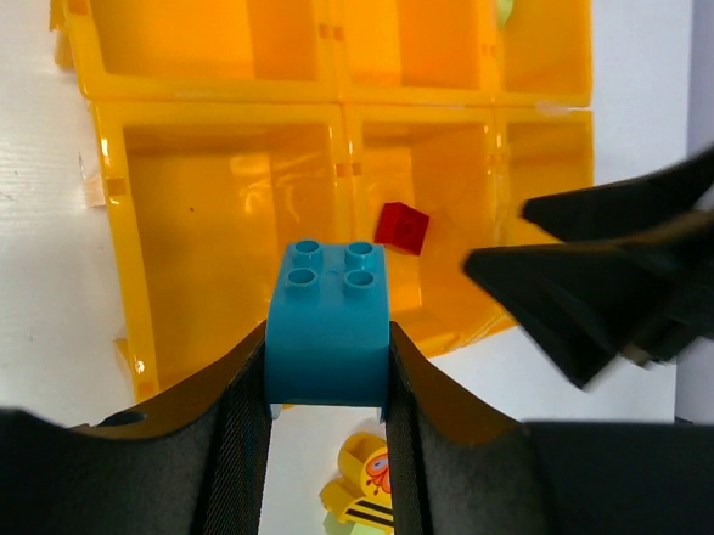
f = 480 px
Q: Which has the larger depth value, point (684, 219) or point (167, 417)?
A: Point (684, 219).
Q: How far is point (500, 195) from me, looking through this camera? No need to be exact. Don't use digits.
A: Three hundred twenty-three millimetres.
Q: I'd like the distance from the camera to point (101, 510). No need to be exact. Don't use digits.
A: Forty-seven millimetres.
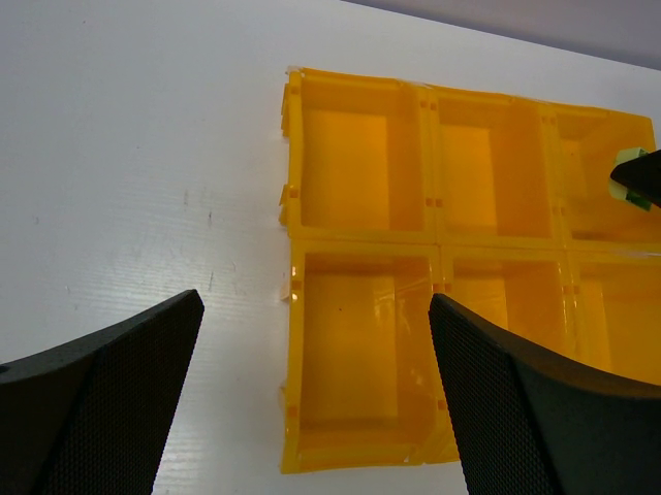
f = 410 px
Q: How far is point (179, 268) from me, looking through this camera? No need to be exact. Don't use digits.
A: Three hundred fifty-six millimetres.
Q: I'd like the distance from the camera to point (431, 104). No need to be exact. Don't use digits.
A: Three hundred forty-nine millimetres.
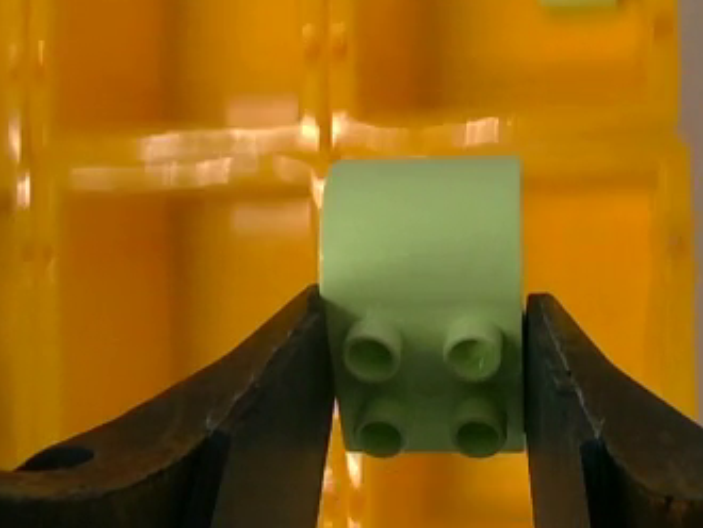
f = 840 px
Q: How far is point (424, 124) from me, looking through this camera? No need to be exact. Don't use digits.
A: Two hundred eighty-two millimetres.
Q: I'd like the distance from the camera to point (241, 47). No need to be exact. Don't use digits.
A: Three hundred seventy-nine millimetres.
